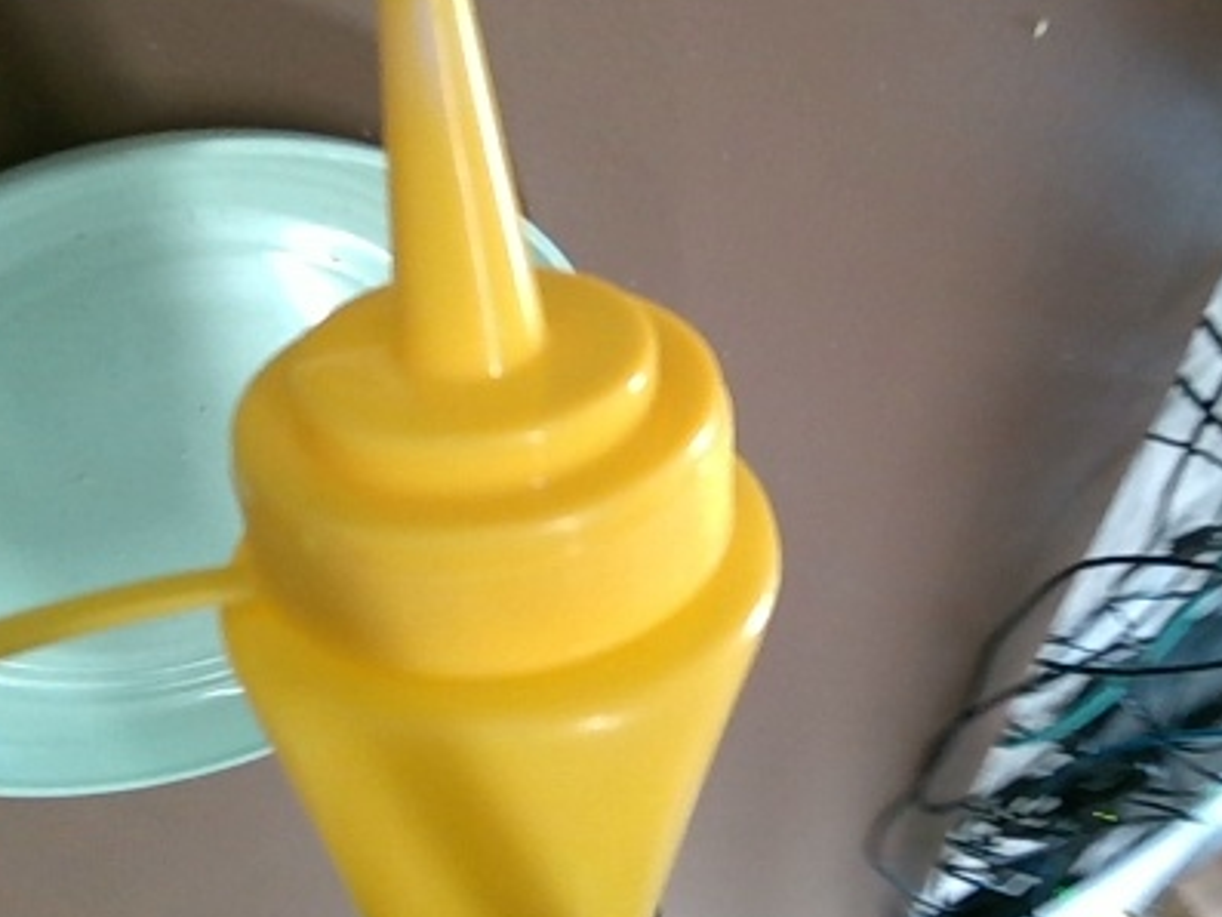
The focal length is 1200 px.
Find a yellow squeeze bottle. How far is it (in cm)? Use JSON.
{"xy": [509, 555], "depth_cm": 8.2}
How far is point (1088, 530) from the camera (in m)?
0.64
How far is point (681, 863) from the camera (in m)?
0.68
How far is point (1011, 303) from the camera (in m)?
0.44
